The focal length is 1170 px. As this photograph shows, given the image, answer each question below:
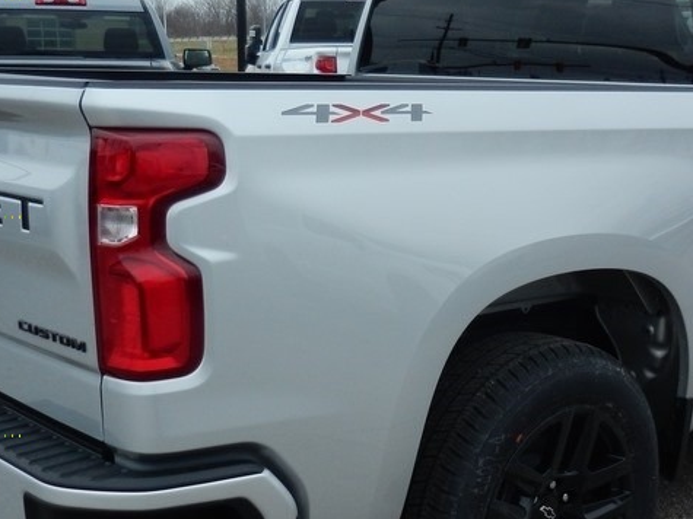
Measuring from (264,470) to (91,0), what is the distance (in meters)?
8.75

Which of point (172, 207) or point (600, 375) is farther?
point (600, 375)

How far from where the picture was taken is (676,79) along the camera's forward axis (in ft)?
11.3

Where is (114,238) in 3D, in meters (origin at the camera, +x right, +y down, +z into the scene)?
(-0.42, -0.04, 2.16)

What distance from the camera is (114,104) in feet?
6.99

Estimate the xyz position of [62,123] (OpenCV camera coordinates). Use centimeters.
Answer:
(-52, -25, 223)

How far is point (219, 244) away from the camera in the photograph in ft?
7.10

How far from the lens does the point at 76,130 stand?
2.20m

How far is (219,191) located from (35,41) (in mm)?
8418

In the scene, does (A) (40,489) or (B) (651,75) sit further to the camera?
(B) (651,75)

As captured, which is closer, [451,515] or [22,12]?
[451,515]

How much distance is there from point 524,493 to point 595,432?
24 cm

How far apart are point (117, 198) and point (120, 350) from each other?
0.92 ft

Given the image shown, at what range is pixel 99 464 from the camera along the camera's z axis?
2.25m

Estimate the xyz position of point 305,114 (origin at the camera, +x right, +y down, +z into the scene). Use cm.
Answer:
(-8, -28, 227)

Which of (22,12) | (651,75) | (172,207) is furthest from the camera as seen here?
(22,12)

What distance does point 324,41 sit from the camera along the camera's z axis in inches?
605

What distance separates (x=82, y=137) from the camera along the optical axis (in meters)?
2.19

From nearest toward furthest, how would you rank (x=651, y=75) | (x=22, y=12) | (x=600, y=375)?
(x=600, y=375), (x=651, y=75), (x=22, y=12)

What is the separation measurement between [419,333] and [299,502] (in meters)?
0.42

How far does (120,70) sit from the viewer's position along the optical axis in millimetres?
3171

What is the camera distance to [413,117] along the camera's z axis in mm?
2449

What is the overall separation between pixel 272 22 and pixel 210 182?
1494 centimetres
